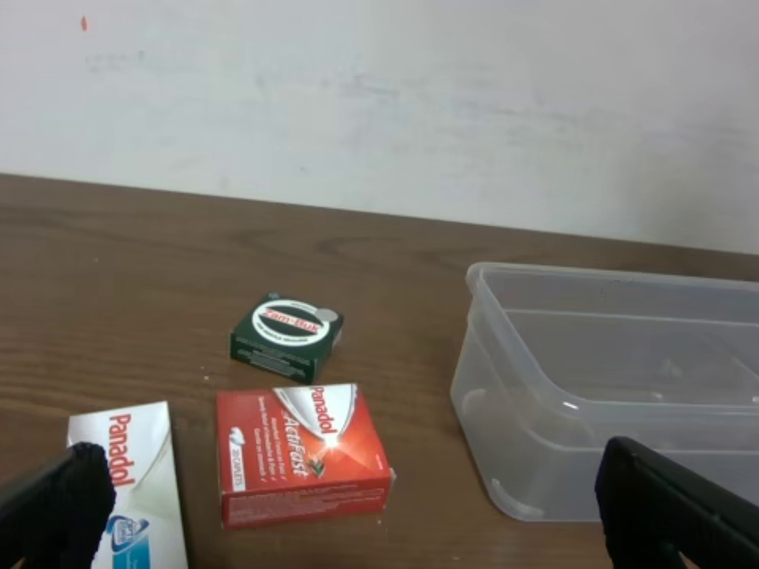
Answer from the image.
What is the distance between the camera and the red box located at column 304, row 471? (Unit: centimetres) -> 26 cm.
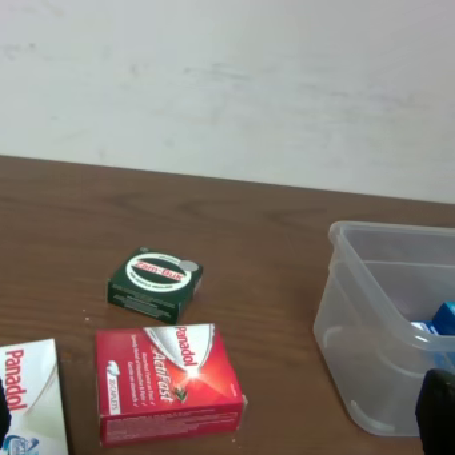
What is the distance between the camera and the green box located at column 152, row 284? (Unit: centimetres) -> 36 cm.
